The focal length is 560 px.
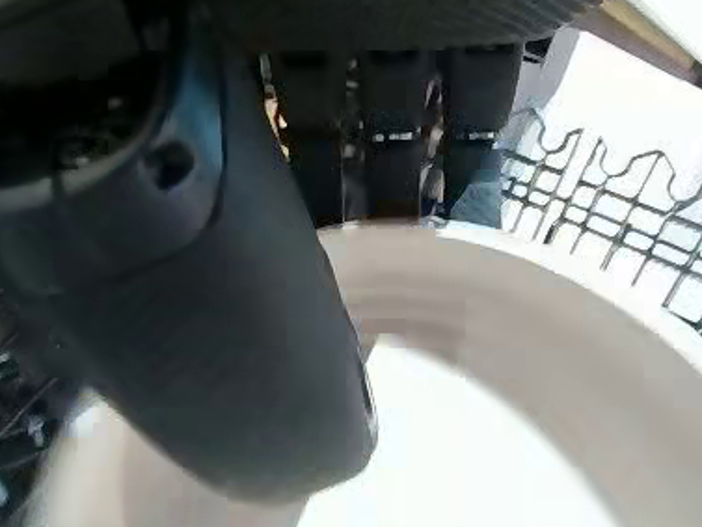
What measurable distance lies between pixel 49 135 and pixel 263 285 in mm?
24

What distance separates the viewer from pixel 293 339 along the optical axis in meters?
0.065

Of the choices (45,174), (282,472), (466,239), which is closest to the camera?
(45,174)

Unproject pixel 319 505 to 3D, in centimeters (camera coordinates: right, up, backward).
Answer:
(-0.8, -5.9, -13.5)

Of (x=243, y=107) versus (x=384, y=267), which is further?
(x=384, y=267)

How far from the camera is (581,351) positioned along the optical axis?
11.3 cm

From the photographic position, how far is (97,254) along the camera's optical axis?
5.2 centimetres

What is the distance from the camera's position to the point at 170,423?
6.6cm

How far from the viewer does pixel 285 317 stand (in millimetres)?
63

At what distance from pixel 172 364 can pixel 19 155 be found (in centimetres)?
2.5

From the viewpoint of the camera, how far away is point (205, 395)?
6.4 centimetres

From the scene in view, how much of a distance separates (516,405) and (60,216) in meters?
0.104

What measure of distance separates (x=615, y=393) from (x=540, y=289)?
2.8 centimetres

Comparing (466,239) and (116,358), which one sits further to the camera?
(466,239)

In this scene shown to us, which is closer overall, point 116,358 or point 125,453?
point 116,358

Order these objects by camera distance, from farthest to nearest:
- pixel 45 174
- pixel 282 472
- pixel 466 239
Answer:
pixel 466 239 > pixel 282 472 > pixel 45 174

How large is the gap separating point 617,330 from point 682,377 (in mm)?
15

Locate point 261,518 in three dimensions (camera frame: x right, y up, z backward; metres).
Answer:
(-0.022, -0.063, -0.137)

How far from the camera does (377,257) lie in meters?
0.117

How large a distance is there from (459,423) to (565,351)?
0.030 m

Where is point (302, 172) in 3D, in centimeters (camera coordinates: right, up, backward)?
(-1.0, 1.9, -11.6)

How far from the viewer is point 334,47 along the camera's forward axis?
65mm

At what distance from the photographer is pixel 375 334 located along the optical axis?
127 mm
